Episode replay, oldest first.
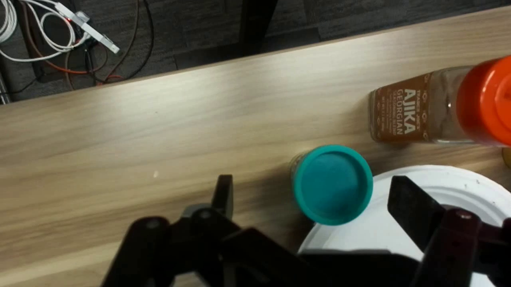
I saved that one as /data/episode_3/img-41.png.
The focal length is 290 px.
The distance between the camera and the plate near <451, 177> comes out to 0.22 m.
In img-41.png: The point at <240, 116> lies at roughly 0.23 m from the camera.
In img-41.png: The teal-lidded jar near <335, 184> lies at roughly 0.19 m from the camera.
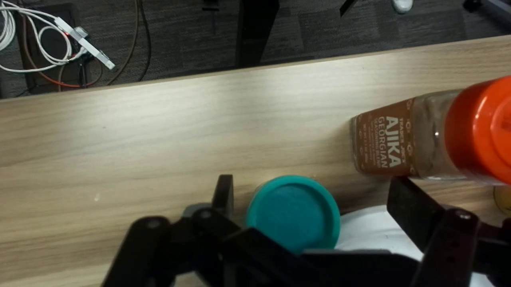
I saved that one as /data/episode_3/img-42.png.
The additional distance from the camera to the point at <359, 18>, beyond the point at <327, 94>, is 1.16 m.
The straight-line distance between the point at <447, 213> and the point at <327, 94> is 0.12 m.
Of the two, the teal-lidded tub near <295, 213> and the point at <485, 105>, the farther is the teal-lidded tub near <295, 213>.
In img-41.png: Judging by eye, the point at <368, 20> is 1.36 m from the camera.
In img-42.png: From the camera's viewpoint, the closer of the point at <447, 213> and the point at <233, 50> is the point at <447, 213>.
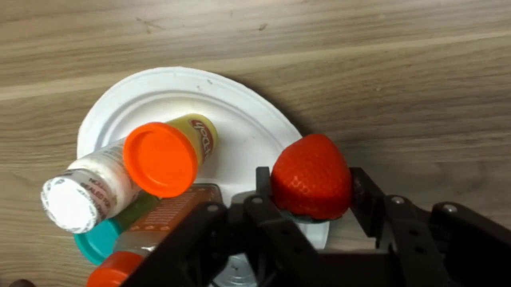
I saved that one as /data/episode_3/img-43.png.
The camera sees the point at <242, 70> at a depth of 0.21 m.
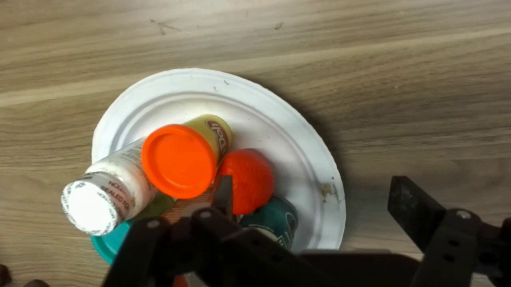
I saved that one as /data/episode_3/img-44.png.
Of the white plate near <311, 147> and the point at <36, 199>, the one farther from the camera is the point at <36, 199>.
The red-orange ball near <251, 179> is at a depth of 0.20 m.
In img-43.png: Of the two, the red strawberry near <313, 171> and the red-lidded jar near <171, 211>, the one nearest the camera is the red strawberry.
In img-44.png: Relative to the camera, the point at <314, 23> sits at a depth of 0.19 m.
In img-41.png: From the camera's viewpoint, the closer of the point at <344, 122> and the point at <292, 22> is the point at <344, 122>.
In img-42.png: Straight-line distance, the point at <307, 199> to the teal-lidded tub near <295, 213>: 0.01 m.
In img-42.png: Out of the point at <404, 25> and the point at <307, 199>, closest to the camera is the point at <307, 199>.
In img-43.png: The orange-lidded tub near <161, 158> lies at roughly 0.19 m from the camera.
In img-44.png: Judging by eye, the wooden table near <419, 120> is 0.19 m from the camera.
